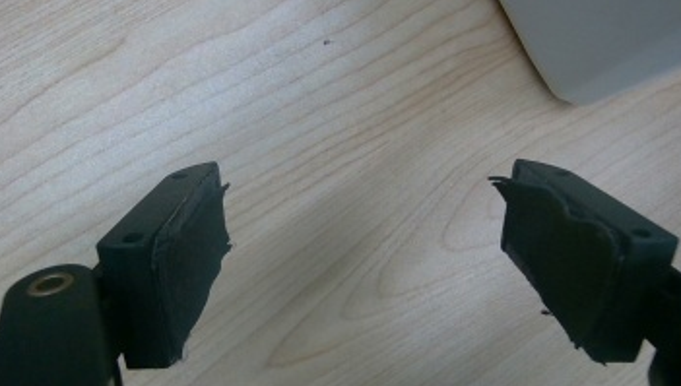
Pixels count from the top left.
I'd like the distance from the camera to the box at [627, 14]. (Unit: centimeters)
12.8 centimeters.
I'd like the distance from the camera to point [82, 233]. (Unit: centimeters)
14.5 centimeters.
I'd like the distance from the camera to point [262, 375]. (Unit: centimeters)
14.6 centimeters.
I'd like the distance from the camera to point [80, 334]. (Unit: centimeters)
6.0 centimeters.
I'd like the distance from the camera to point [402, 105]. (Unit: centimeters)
16.2 centimeters.
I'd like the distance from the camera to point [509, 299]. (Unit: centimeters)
15.7 centimeters.
